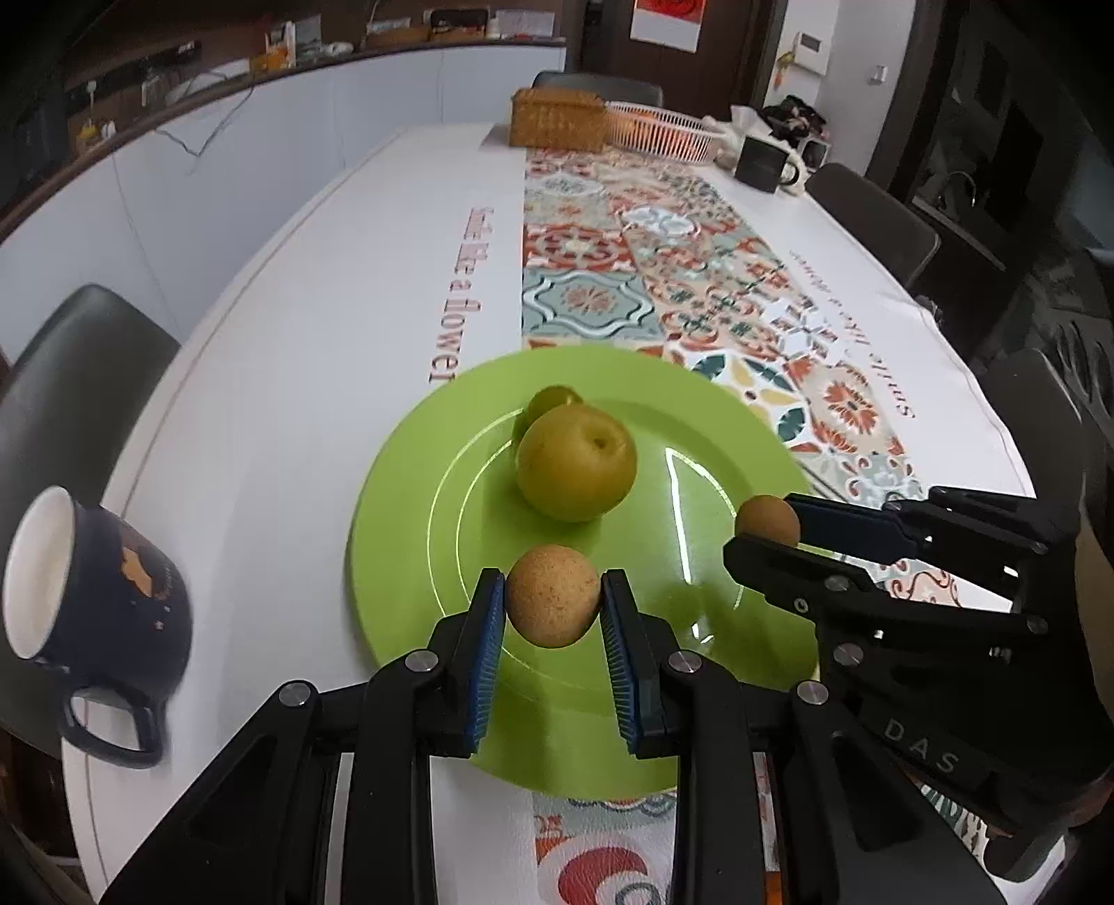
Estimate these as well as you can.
> If the photo were rotated a quarter turn counterclockwise, would the black mug end up nearer the bottom or top?
Top
> Suppose a sound pulse were emitted from the camera. Which would it hit sooner, the brown round pear at pixel column 552, row 604 or the yellow-green pear at pixel column 576, row 462?
The brown round pear
> If the screen darkens row by row starting at the bottom, which of the black mug or the yellow-green pear at pixel column 576, row 462 goes dark first?
The yellow-green pear
> Which would a lidar pulse from the camera bounce back from later: the brown round pear at pixel column 552, row 604 or the yellow-green pear at pixel column 576, row 462?
The yellow-green pear
> If the yellow-green pear at pixel column 576, row 462 and the black mug swapped places, would the yellow-green pear at pixel column 576, row 462 end up farther left in the picture?
No
